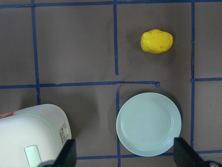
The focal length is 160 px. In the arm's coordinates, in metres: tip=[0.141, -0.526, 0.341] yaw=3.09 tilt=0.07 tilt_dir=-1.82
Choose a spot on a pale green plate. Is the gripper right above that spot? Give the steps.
Pale green plate: pixel (149, 123)
Going straight down, the gripper lands at: (114, 99)
Gap right in the image ≈ 0.106 m
Gap up in the image ≈ -0.078 m
Image right, in the arm's axes = (cos(yaw), sin(yaw)) = (cos(3.09), sin(3.09)) = (-0.999, 0.052)
Image up, in the arm's axes = (-sin(yaw), cos(yaw)) = (-0.052, -0.999)
Move = gap right * image right + gap up * image up = 0.106 * (-0.999, 0.052) + (-0.078) * (-0.052, -0.999) = (-0.102, 0.083) m
Target = tip + move = (0.141, -0.526) + (-0.102, 0.083) = (0.039, -0.443) m
Distance to move = sqrt((-0.102)^2 + 0.083^2) = 0.132 m
Lined up (within 0.02 m)? 0.132 >= 0.02, so no
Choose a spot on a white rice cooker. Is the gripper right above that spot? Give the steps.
White rice cooker: pixel (38, 129)
Going straight down, the gripper lands at: (114, 99)
Gap right in the image ≈ -0.159 m
Gap up in the image ≈ -0.035 m
Image right, in the arm's axes = (cos(yaw), sin(yaw)) = (cos(3.09), sin(3.09)) = (-0.999, 0.052)
Image up, in the arm's axes = (-sin(yaw), cos(yaw)) = (-0.052, -0.999)
Move = gap right * image right + gap up * image up = -0.159 * (-0.999, 0.052) + (-0.035) * (-0.052, -0.999) = (0.161, 0.027) m
Target = tip + move = (0.141, -0.526) + (0.161, 0.027) = (0.302, -0.499) m
Distance to move = sqrt(0.161^2 + 0.027^2) = 0.163 m
Lined up (within 0.02 m)? 0.163 >= 0.02, so no
